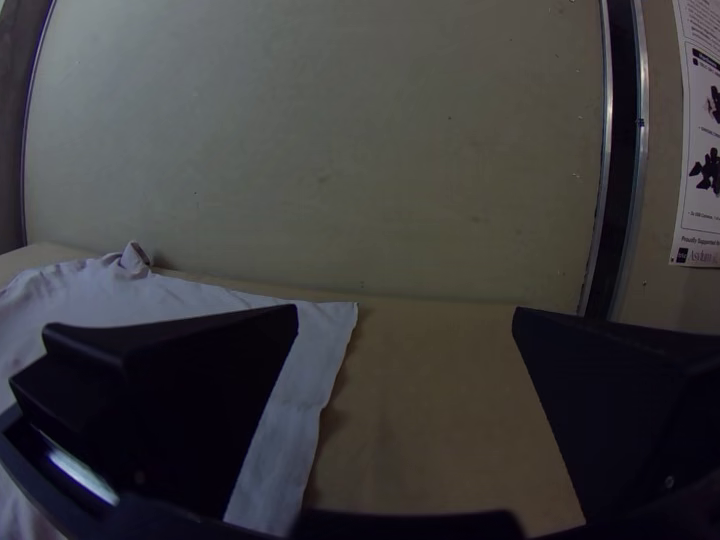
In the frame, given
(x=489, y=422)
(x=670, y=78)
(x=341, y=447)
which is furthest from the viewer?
(x=670, y=78)

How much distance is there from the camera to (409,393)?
0.321 meters

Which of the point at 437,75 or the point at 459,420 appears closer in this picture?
the point at 459,420

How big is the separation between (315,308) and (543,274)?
39.8cm

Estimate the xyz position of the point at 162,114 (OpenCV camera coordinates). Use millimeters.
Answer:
(-406, -289, 551)

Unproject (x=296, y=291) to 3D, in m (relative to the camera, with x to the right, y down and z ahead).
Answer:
(-0.106, 0.037, 0.566)

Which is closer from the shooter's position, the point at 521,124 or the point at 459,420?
the point at 459,420

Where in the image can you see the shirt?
[78,300]

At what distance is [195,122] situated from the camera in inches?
21.64

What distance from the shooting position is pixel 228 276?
24.28 inches

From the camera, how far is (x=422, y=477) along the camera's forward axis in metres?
0.218

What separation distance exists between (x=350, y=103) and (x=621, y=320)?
0.675m

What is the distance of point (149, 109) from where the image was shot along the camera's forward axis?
551 millimetres

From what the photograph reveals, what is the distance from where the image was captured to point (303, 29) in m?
0.487

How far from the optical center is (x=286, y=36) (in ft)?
1.618

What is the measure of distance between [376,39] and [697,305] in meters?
0.930

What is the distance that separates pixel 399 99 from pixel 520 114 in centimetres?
20.8

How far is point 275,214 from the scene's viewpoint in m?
0.577
